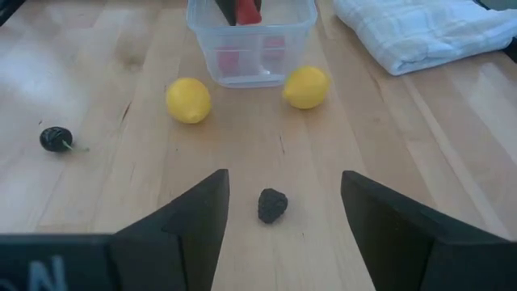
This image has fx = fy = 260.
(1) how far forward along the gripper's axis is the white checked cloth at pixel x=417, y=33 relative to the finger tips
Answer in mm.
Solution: 243mm ahead.
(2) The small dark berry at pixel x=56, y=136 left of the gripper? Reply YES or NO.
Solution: YES
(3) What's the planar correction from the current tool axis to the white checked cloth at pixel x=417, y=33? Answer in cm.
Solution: Aligning the claw with the white checked cloth at pixel x=417, y=33 in the tool frame takes 17.7cm right and 7.1cm up.
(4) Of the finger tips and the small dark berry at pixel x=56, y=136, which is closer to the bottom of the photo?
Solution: The finger tips are closer to the bottom edge than the small dark berry at pixel x=56, y=136.
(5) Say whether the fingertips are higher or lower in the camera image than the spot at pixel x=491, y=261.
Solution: The fingertips are higher in the camera image.
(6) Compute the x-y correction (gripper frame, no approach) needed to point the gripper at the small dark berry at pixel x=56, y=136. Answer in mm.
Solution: The sideways and vertical offset from the gripper's axis to the small dark berry at pixel x=56, y=136 is 199mm left and 22mm down.
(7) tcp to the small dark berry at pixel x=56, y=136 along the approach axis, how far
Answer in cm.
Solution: Still 13.4cm.
